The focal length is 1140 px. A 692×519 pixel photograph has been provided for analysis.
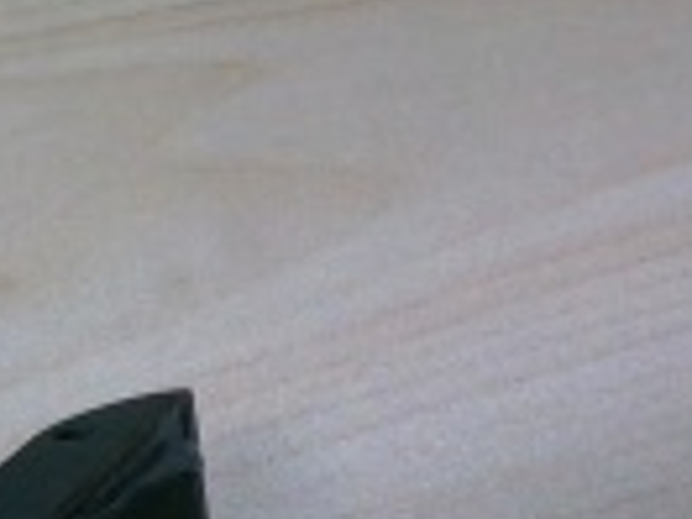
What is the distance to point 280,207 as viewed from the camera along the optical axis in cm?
13.2

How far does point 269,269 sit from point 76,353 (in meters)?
0.022

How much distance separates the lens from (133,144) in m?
0.141

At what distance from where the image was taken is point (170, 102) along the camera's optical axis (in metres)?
0.144

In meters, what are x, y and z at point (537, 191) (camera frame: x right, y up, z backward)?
(0.022, 0.008, -0.128)

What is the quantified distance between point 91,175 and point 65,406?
0.030 meters

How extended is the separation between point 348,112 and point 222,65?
1.8 cm

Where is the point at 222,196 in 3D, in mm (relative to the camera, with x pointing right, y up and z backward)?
(-13, 7, -135)

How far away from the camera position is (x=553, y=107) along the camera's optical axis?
0.442 feet

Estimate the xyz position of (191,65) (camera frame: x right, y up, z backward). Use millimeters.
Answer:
(-17, 23, -147)

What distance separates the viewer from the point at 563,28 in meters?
0.142

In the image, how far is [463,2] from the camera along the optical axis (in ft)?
0.480

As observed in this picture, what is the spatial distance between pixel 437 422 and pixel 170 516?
3.5 cm

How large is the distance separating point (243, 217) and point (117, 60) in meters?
0.030

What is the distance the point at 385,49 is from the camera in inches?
5.67

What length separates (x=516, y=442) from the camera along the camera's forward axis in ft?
0.364

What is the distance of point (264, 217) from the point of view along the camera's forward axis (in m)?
0.132

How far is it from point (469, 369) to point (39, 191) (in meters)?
0.055
